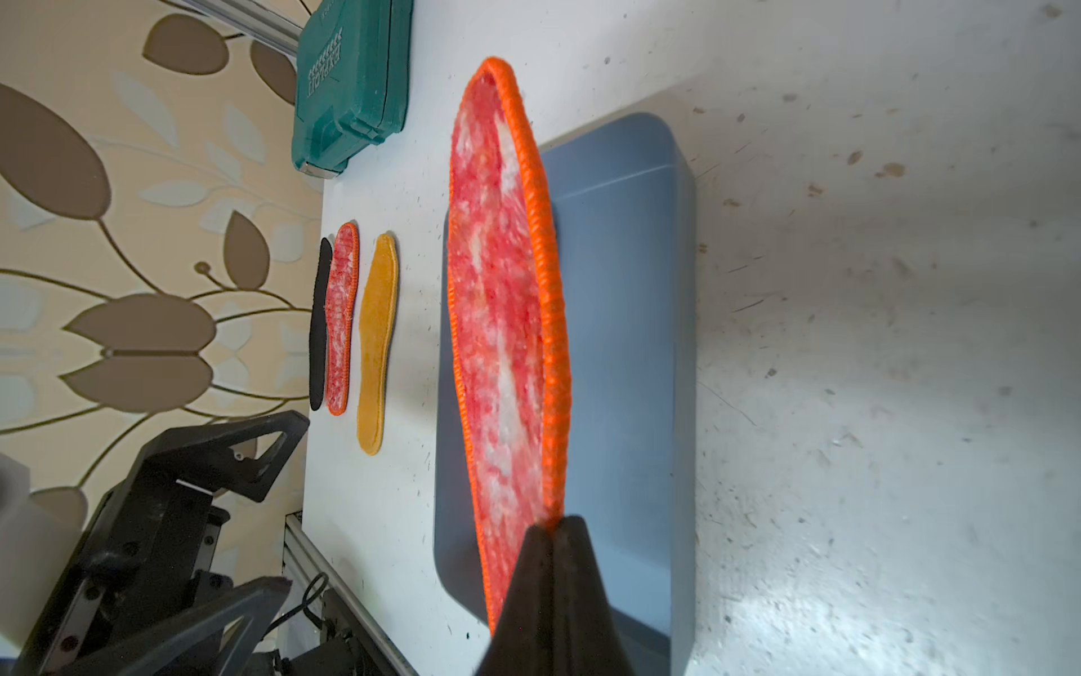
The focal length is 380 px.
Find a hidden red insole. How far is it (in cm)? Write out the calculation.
Position in the image: (347, 243)
Endpoints: (331, 413), (347, 223)
Span in the image = sqrt((347 - 331)^2 + (413 - 223)^2) = 191 px
Physical span: about 23.9 cm
Distance = focal length * physical span / span in the image = 380 * 23.9 / 191 = 47.5 cm
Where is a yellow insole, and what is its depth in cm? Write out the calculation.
Position in the image: (380, 289)
Endpoints: (363, 449), (385, 233)
Span in the image = sqrt((385 - 363)^2 + (449 - 233)^2) = 217 px
Physical span: about 23.5 cm
Distance = focal length * physical span / span in the image = 380 * 23.5 / 217 = 41.2 cm
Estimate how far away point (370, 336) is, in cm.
43.7
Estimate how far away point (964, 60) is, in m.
0.14
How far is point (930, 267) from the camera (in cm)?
14.0
